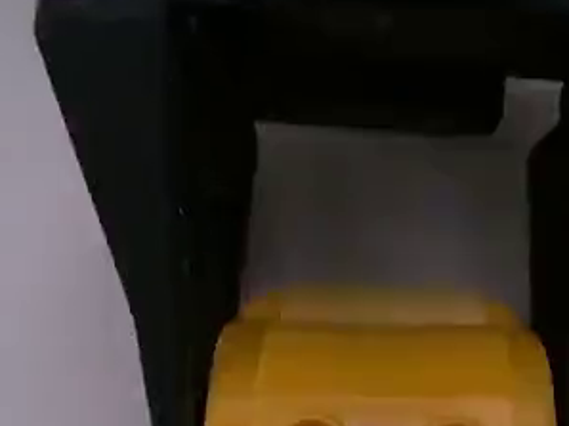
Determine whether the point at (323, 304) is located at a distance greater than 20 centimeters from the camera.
No

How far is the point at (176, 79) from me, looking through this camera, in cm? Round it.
Somewhere near 10 centimeters.

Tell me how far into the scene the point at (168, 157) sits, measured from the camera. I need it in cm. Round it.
10 centimeters.

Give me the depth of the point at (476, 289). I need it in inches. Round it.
6 inches from the camera.

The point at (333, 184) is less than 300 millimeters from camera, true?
Yes

